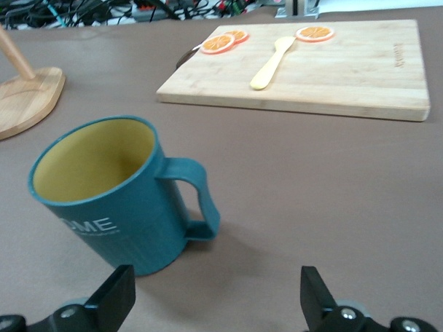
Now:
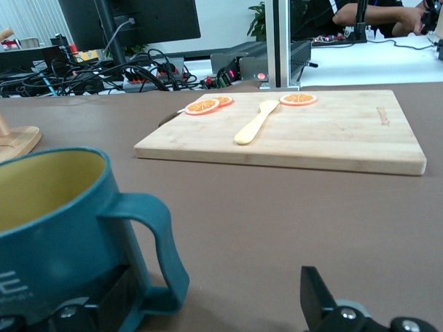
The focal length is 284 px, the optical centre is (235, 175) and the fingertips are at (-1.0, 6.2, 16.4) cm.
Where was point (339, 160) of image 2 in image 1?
[348, 107]
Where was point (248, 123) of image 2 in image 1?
[264, 64]
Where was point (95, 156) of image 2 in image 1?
[143, 126]
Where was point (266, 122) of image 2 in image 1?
[281, 63]
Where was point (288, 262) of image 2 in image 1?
[297, 203]
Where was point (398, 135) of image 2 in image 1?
[409, 79]
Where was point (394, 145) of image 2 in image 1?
[402, 90]
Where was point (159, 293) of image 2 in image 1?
[197, 225]
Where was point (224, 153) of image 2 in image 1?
[241, 98]
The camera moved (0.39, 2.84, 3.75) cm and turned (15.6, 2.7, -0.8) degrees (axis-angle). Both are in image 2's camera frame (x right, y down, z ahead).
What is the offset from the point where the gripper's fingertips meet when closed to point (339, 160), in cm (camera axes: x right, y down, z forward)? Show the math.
In image 1: (348, 107)
Lens distortion: small
Corrected for the turn = (348, 107) rotated by (-15.6, -2.7, 0.8) degrees = (330, 187)
Shift in y = 187 - 160 = 27 px
Pixels from centre = 187 - 175 = 12 px
Depth = (focal length * move down - pixels from centre * move ahead) / shift = (284 * 2.84 - 12 * 3.75) / 27 = (806.56 - 45) / 27 = 761.56 / 27 = 28.2 cm
Right of the camera ~ 10.5 cm
Down from the camera ~ -1.5 cm
Offset = (right, down, depth) - fingertips = (10.5, -1.5, 28.2) - (-1.0, 6.2, 16.4) = (11.5, -7.7, 11.8) cm
Would closing now pinch that exact spot? no
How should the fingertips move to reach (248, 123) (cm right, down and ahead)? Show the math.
In image 1: (264, 64)
Lens distortion: small
Corrected for the turn = (264, 64) rotated by (-15.6, -2.7, 0.8) degrees = (250, 147)
Shift in y = 147 - 123 = 24 px
Pixels from centre = 147 - 175 = -28 px
Depth = (focal length * move down - pixels from centre * move ahead) / shift = (284 * 2.84 - (-28) * 3.75) / 24 = (806.56 - (-105)) / 24 = 911.56 / 24 = 38.0 cm
Right of the camera = (x - centre x) * depth / focal length = (248 - 235) * 38.0 / 284 = 1.7 cm
Down from the camera = (y - centre y) * depth / focal length = (123 - 175) * 38.0 / 284 = -7.0 cm
Offset = (right, down, depth) - fingertips = (1.7, -7.0, 38.0) - (-1.0, 6.2, 16.4) = (2.7, -13.2, 21.6) cm
Would closing now pinch that exact spot? no
